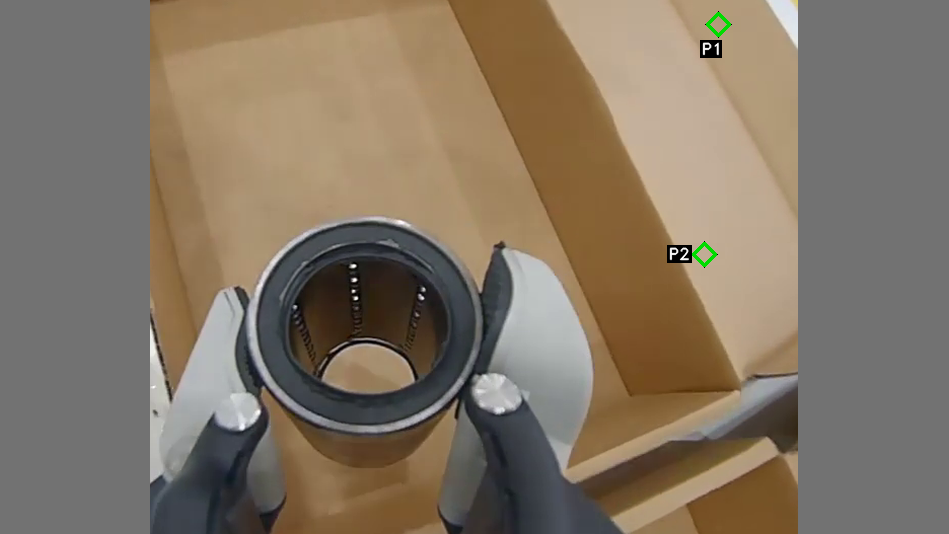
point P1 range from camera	15.5 in.
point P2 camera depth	9.3 in.
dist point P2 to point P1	9.8 in.
